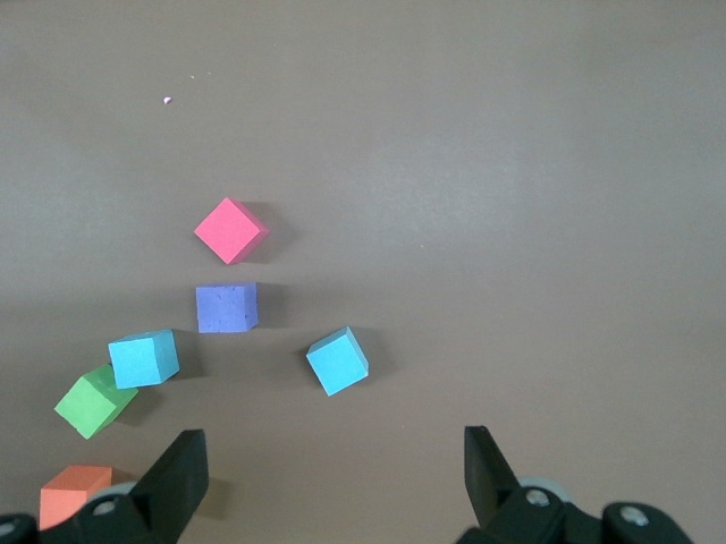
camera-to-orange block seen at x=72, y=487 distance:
58.0 centimeters
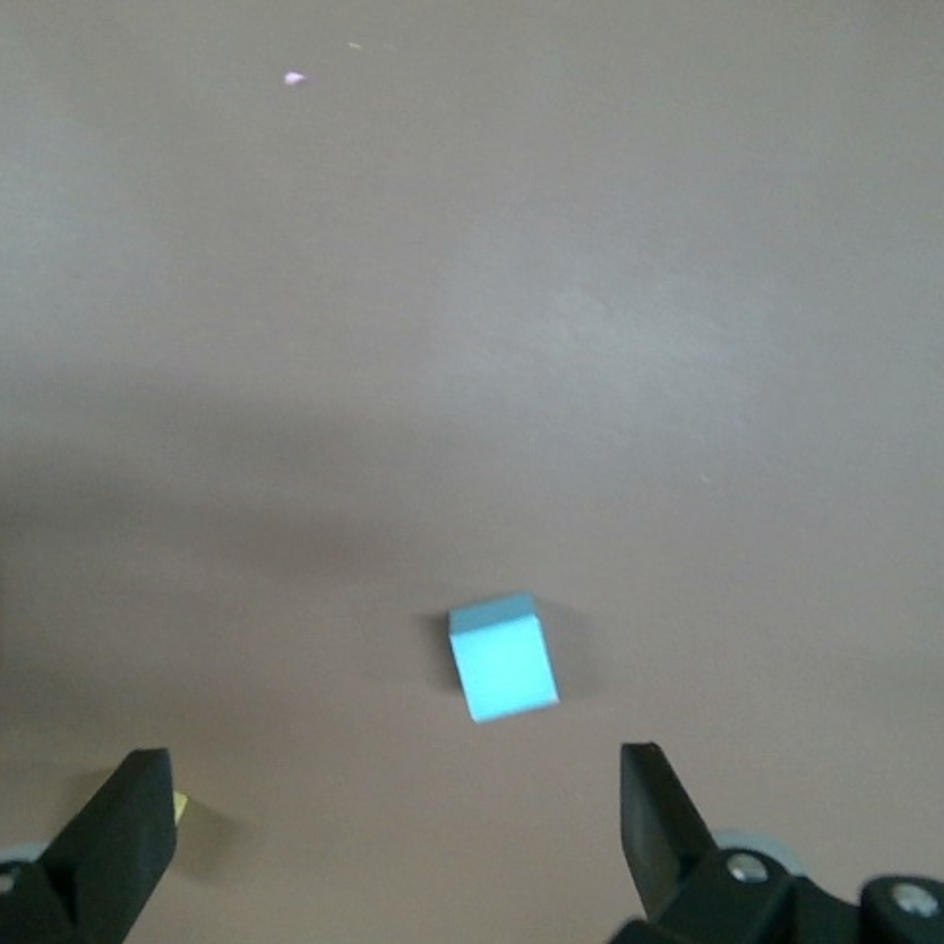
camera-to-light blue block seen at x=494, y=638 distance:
50.2 centimeters
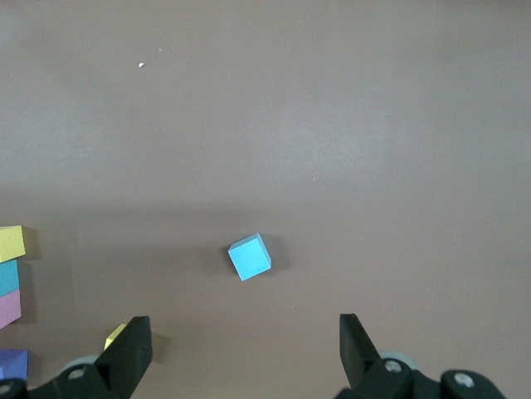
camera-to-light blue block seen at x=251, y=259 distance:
58.2 centimeters
